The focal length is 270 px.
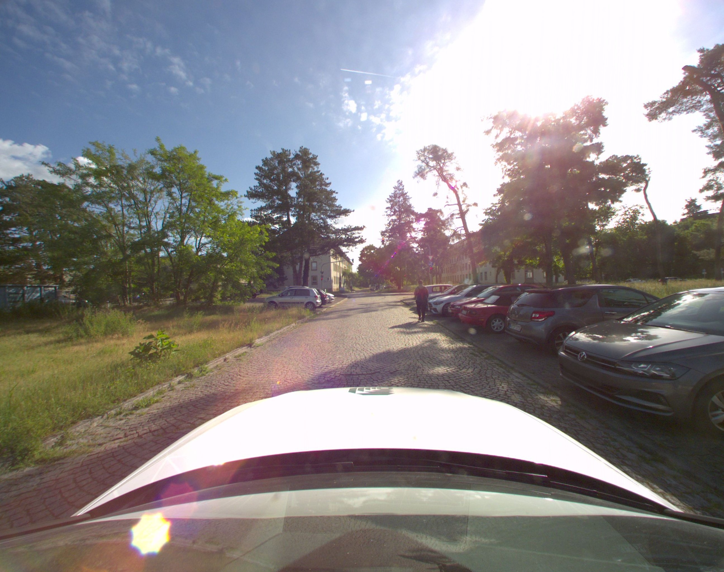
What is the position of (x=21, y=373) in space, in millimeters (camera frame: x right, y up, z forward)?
(-6469, -1636, 5069)

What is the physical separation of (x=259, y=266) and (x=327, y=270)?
164 ft

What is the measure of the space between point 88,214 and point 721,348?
24062 mm

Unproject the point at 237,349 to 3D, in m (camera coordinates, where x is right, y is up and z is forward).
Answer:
(-3.28, -1.63, 6.88)

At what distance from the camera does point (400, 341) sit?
7.24m

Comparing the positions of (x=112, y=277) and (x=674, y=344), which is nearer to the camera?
(x=674, y=344)

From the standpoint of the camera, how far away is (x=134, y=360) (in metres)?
5.48

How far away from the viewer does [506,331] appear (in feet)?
22.3

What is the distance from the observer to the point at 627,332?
3.34m

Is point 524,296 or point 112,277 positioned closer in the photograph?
point 524,296

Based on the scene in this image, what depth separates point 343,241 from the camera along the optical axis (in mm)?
37360

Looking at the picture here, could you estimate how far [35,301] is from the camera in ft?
42.8

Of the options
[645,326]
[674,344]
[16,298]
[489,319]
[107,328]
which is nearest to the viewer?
[674,344]

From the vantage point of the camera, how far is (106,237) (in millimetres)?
14179

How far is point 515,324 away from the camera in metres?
6.37

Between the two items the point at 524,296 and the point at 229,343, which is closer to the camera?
the point at 524,296

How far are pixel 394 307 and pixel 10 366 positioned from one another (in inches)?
621

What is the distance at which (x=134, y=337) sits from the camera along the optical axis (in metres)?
8.58

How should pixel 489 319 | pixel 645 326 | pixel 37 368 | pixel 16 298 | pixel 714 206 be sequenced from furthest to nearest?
pixel 714 206, pixel 16 298, pixel 489 319, pixel 37 368, pixel 645 326

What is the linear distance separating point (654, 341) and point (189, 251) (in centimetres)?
1635

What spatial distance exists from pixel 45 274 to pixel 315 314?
4815cm

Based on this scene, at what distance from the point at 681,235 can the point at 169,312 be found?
117 meters

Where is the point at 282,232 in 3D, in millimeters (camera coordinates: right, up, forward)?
(-11896, 7212, 38044)
